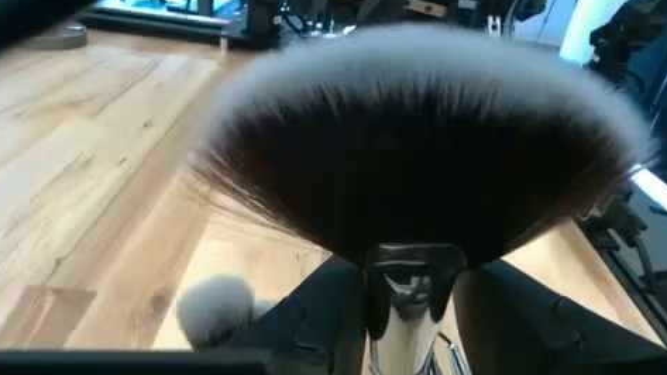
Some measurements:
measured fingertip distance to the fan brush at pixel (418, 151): 0.041 m
